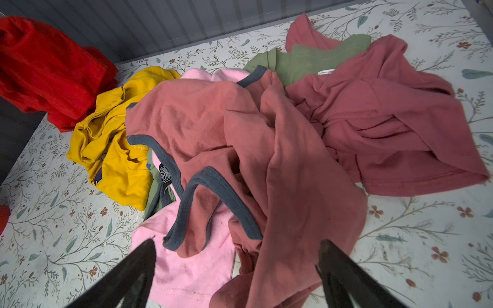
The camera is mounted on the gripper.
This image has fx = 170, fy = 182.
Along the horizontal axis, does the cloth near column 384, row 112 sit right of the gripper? Yes
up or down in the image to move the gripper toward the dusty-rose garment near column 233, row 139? Up
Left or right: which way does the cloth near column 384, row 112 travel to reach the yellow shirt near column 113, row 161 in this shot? Left
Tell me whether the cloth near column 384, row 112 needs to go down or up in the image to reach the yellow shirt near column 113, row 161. Down
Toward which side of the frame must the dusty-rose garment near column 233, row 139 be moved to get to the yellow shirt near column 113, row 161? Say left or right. Left
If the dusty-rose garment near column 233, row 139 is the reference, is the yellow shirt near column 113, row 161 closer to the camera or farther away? Farther
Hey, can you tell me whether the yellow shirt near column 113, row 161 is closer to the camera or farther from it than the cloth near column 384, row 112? Farther
